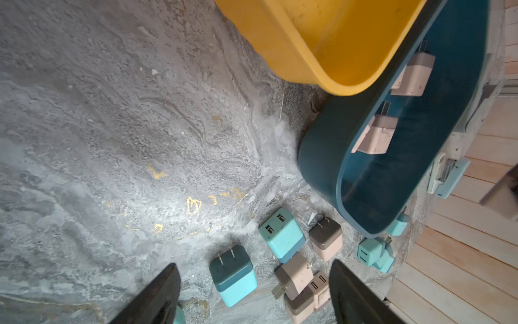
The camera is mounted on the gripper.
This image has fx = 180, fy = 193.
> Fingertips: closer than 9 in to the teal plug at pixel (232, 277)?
Yes.
